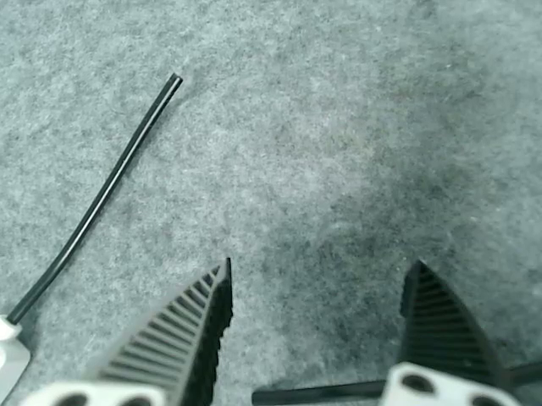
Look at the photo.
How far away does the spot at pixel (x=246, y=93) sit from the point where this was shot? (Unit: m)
Approximately 0.185 m.
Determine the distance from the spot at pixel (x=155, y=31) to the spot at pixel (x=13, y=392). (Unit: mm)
Approximately 193 mm.
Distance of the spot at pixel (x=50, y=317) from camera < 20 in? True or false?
True.
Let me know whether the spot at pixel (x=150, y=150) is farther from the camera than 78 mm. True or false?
True.
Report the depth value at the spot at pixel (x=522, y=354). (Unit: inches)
Approximately 5.6 in.
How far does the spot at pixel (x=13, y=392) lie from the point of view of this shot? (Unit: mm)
Approximately 180 mm.
